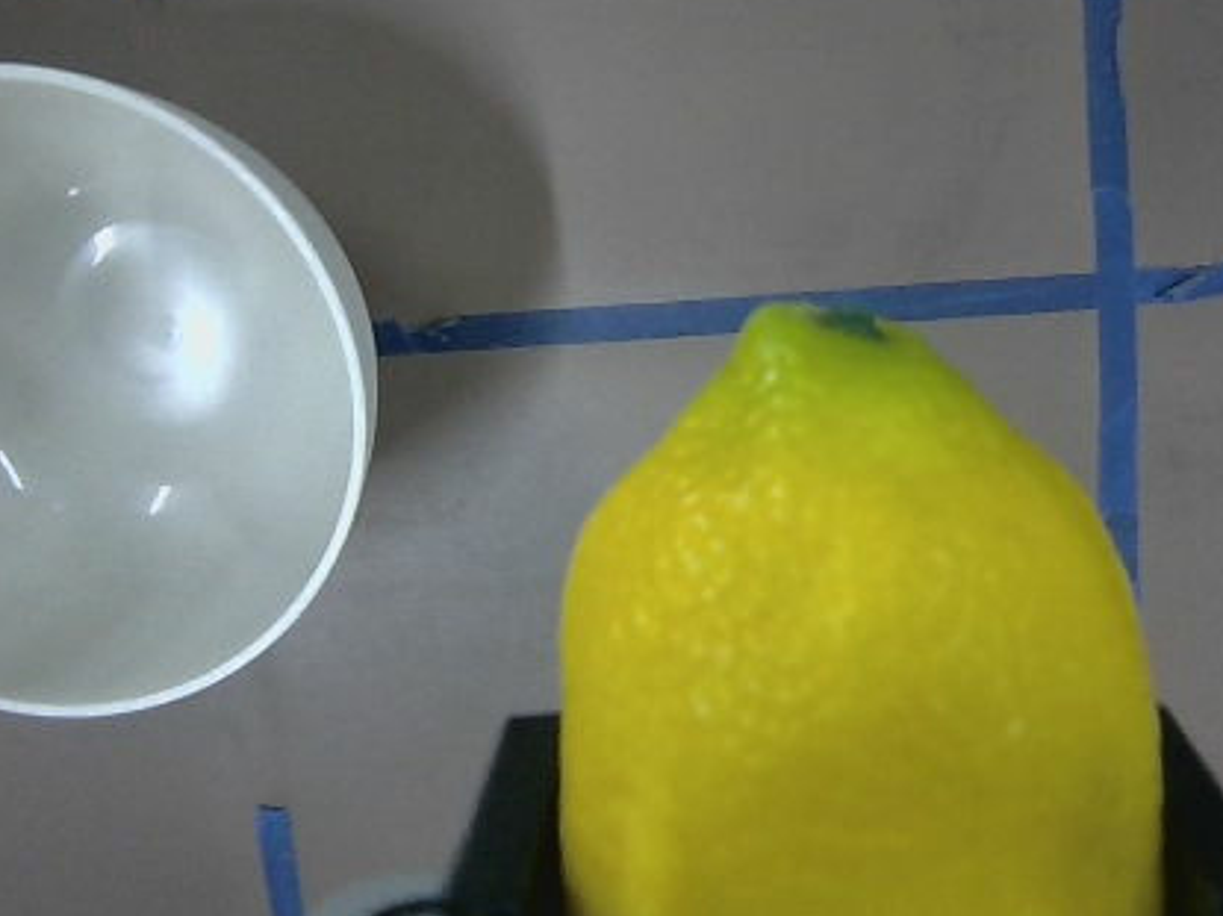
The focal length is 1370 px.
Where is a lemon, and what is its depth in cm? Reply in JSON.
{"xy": [859, 711], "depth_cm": 11.7}
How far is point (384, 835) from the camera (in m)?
0.401
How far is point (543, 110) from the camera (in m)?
0.355
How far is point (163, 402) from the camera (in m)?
0.371
